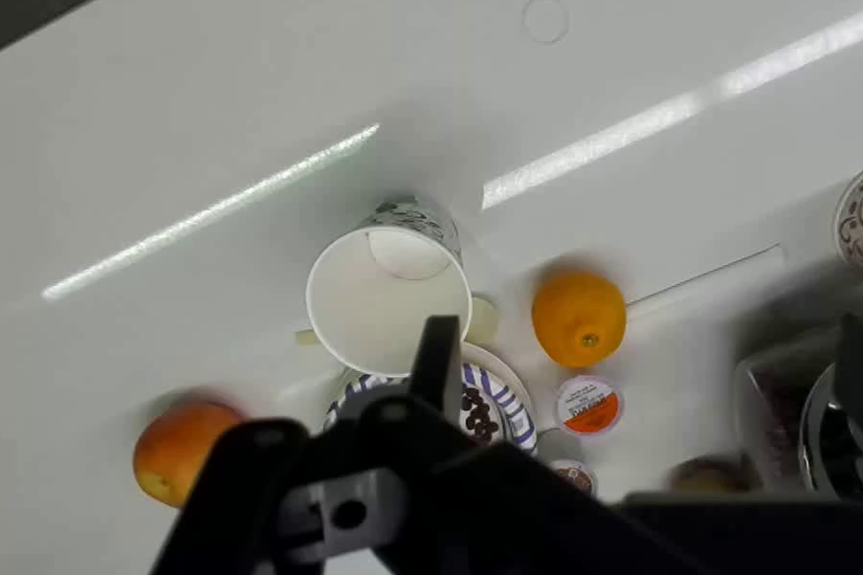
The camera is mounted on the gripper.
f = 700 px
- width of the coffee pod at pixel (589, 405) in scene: 4.4 centimetres
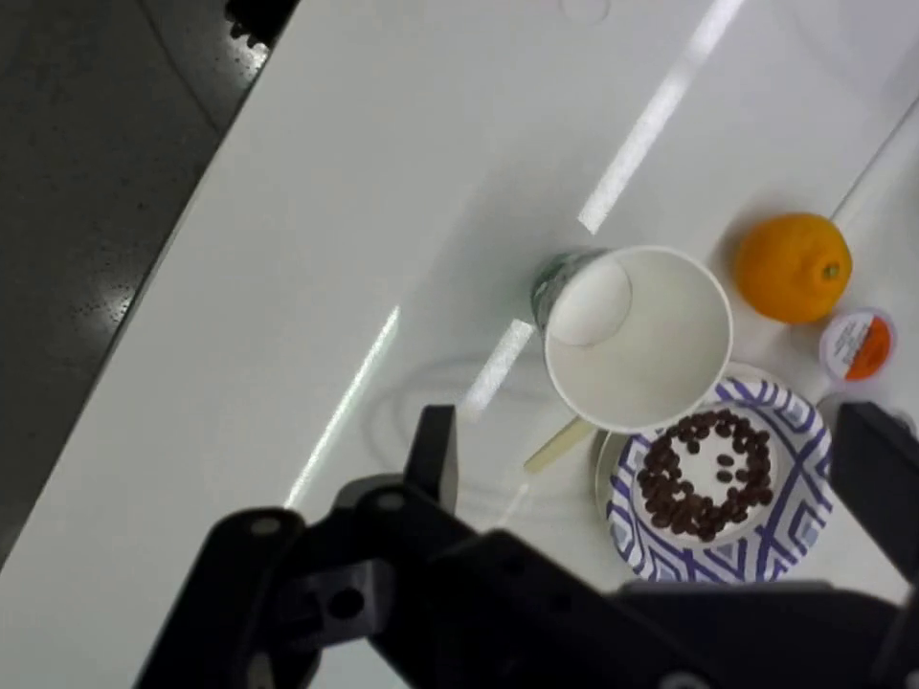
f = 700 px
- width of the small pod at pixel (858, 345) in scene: 4.7 centimetres
